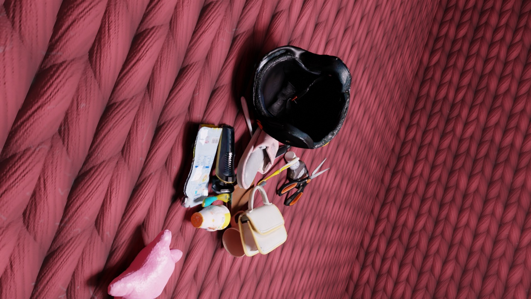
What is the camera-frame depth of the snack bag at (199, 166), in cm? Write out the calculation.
Edges: (210, 124), (192, 207)
Actual span across the view ≈ 18.9 cm
Span in the image = √((210 − 192)² + (207 − 124)²) = 85 px
Focal length ≈ 380 px
Depth = focal length × actual span ÷ span in the image = 380 × 18.9 ÷ 85 = 84.5 cm
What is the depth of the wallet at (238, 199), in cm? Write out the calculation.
Edges: (254, 179), (231, 215)
Actual span across the view ≈ 11.5 cm
Span in the image = √((254 − 231)² + (215 − 179)²) = 43 px
Depth = focal length × actual span ÷ span in the image = 380 × 11.5 ÷ 43 = 101.6 cm
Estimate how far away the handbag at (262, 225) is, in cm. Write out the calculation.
Edges: (260, 185), (261, 254)
Actual span across the view ≈ 18.9 cm
Span in the image = √((261 − 260)² + (254 − 185)²) = 69 px
Depth = focal length × actual span ÷ span in the image = 380 × 18.9 ÷ 69 = 104.1 cm
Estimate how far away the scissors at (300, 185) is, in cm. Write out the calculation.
Edges: (326, 159), (284, 201)
Actual span across the view ≈ 21.0 cm
Span in the image = √((326 − 284)² + (201 − 159)²) = 59 px
Depth = focal length × actual span ÷ span in the image = 380 × 21.0 ÷ 59 = 135.3 cm
